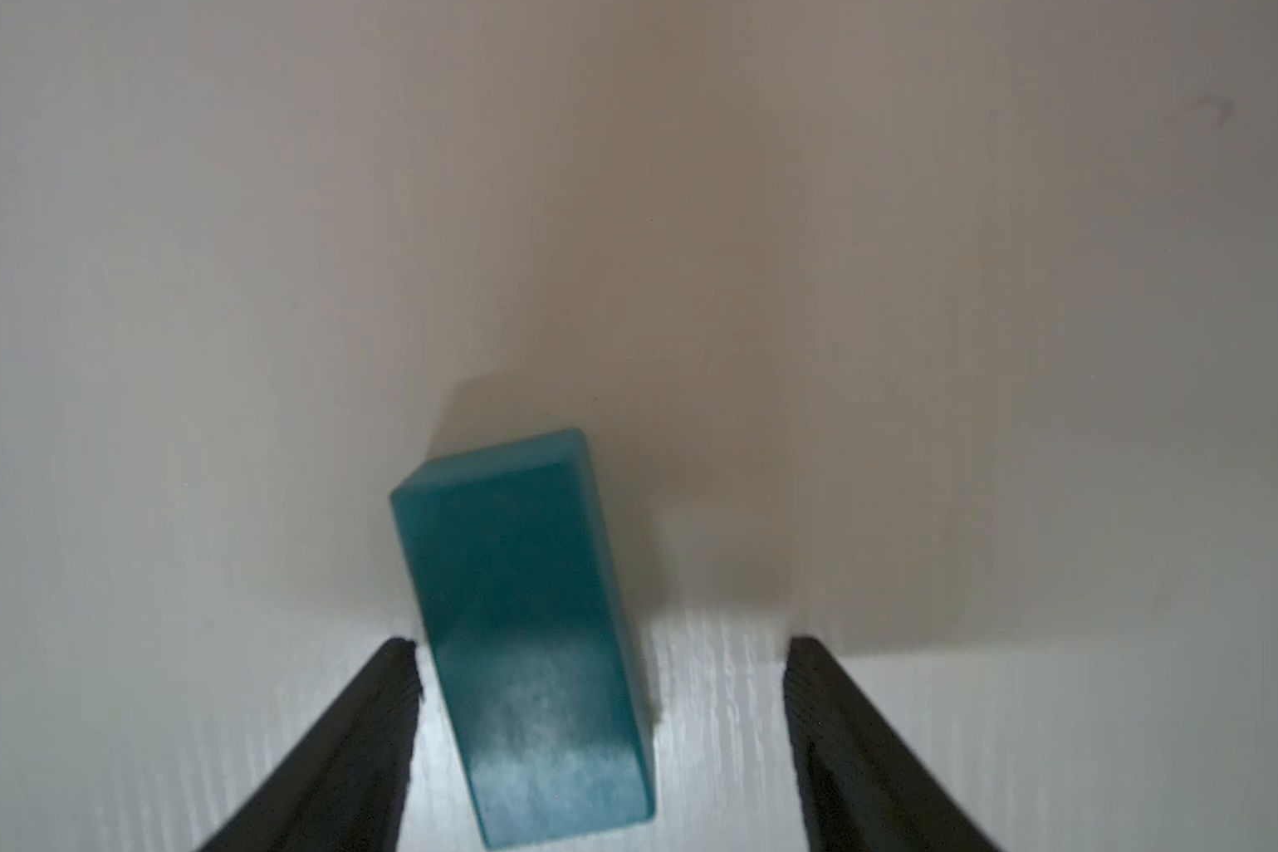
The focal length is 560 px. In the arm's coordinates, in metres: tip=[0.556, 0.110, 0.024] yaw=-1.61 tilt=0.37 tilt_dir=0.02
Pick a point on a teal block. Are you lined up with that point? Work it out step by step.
Teal block: pixel (500, 516)
Spot straight below the gripper: (593, 682)
Error right in the picture ≈ -0.014 m
Error up in the picture ≈ 0.030 m
Picture right, in the arm's axes = (cos(yaw), sin(yaw)) = (cos(-1.61), sin(-1.61)) = (-0.039, -0.999)
Picture up, in the arm's axes = (-sin(yaw), cos(yaw)) = (0.999, -0.039)
Move = error right * picture right + error up * picture up = -0.014 * (-0.039, -0.999) + 0.030 * (0.999, -0.039) = (0.031, 0.013) m
Goal = tip + move = (0.556, 0.110) + (0.031, 0.013) = (0.587, 0.123) m
Length of the move = sqrt(0.031^2 + 0.013^2) = 0.034 m
Lined up (within 0.02 m)? 0.034 >= 0.02, so no
